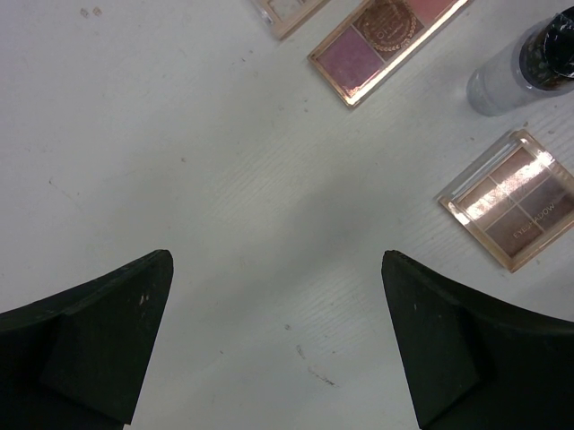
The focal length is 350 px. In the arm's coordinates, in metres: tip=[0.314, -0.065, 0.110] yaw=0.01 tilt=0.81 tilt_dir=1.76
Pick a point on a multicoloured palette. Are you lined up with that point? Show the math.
Multicoloured palette: pixel (379, 36)
Where the gripper would land if it went straight down: (310, 227)
Error right in the image: about 0.047 m
Error up in the image: about 0.129 m
Image right, in the arm's axes = (cos(yaw), sin(yaw)) = (cos(0.01), sin(0.01)) = (1.000, 0.010)
Image up, in the arm's axes = (-sin(yaw), cos(yaw)) = (-0.010, 1.000)
Move = error right * image right + error up * image up = 0.047 * (1.000, 0.010) + 0.129 * (-0.010, 1.000) = (0.046, 0.129) m
Goal = tip + move = (0.314, -0.065) + (0.046, 0.129) = (0.360, 0.064) m
Distance to move = sqrt(0.046^2 + 0.129^2) = 0.137 m
Lined up (within 0.02 m)? 0.137 >= 0.02, so no
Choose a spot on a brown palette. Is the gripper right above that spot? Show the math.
Brown palette: pixel (511, 199)
Where the gripper would land if it went straight down: (310, 227)
Error right in the image: about 0.133 m
Error up in the image: about 0.022 m
Image right, in the arm's axes = (cos(yaw), sin(yaw)) = (cos(0.01), sin(0.01)) = (1.000, 0.010)
Image up, in the arm's axes = (-sin(yaw), cos(yaw)) = (-0.010, 1.000)
Move = error right * image right + error up * image up = 0.133 * (1.000, 0.010) + 0.022 * (-0.010, 1.000) = (0.133, 0.023) m
Goal = tip + move = (0.314, -0.065) + (0.133, 0.023) = (0.447, -0.042) m
Distance to move = sqrt(0.133^2 + 0.023^2) = 0.135 m
Lined up (within 0.02 m)? 0.135 >= 0.02, so no
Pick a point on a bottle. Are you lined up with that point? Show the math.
Bottle: pixel (531, 71)
Where the gripper would land if it went straight down: (310, 227)
Error right in the image: about 0.109 m
Error up in the image: about 0.081 m
Image right, in the arm's axes = (cos(yaw), sin(yaw)) = (cos(0.01), sin(0.01)) = (1.000, 0.010)
Image up, in the arm's axes = (-sin(yaw), cos(yaw)) = (-0.010, 1.000)
Move = error right * image right + error up * image up = 0.109 * (1.000, 0.010) + 0.081 * (-0.010, 1.000) = (0.108, 0.082) m
Goal = tip + move = (0.314, -0.065) + (0.108, 0.082) = (0.422, 0.017) m
Distance to move = sqrt(0.108^2 + 0.082^2) = 0.136 m
Lined up (within 0.02 m)? 0.136 >= 0.02, so no
